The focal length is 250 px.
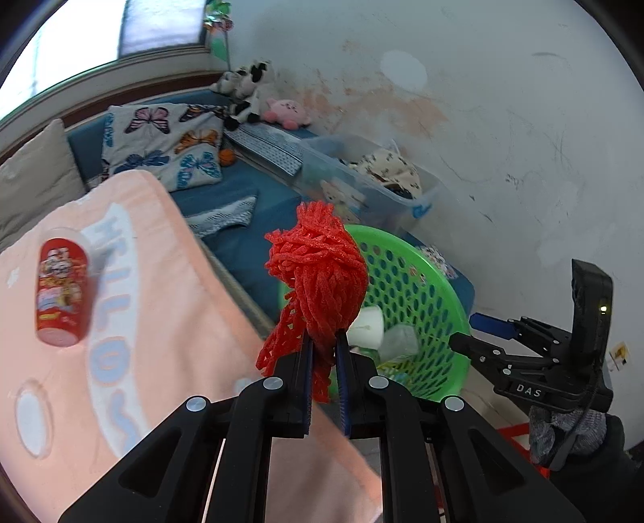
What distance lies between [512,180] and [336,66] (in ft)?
2.65

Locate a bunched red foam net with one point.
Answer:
[318, 274]

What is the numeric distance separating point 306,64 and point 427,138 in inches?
26.11

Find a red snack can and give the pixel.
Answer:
(60, 292)

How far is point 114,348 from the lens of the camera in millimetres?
179

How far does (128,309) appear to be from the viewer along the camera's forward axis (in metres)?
0.21

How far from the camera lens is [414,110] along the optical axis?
0.69 m

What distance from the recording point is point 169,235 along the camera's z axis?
0.29 metres

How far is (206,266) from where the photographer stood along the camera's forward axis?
0.27 metres

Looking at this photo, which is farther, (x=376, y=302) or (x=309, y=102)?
(x=309, y=102)

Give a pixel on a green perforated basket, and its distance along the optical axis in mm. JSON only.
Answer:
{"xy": [427, 282], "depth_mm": 374}

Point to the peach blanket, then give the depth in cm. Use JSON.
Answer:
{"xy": [161, 322], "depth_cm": 21.1}

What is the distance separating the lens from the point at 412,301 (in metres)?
0.40

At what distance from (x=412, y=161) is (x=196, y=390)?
92.3cm

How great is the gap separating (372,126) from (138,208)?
0.86m

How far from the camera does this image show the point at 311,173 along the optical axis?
779mm

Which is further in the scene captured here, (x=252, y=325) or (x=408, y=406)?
(x=252, y=325)

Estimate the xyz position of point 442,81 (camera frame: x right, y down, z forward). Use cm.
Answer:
(40.1, -63.3, 55.9)

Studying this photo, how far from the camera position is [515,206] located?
1.992 ft

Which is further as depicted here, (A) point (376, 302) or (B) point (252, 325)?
(A) point (376, 302)

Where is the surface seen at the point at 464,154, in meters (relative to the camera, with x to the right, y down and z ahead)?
(0.478, -0.398, 0.656)
